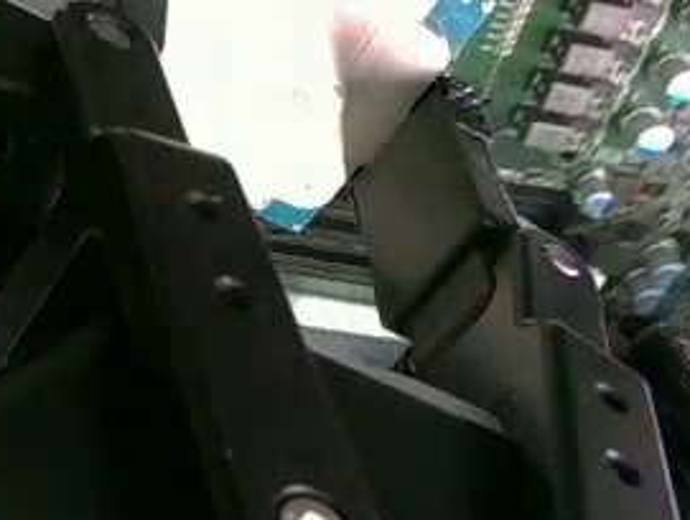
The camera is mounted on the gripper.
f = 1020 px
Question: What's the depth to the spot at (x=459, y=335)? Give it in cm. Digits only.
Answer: 12.3

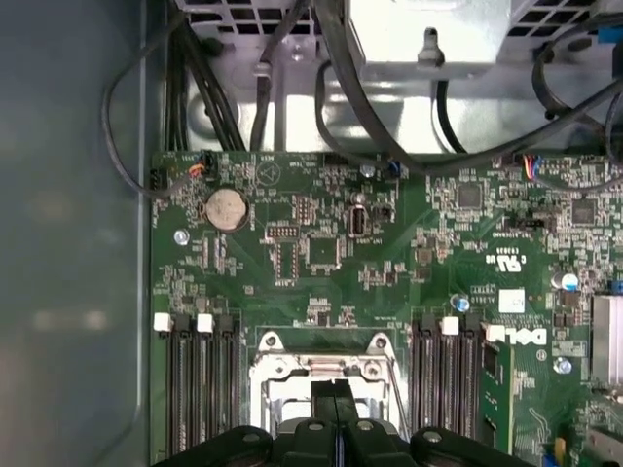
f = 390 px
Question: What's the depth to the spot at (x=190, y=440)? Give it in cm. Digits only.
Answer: 19.6

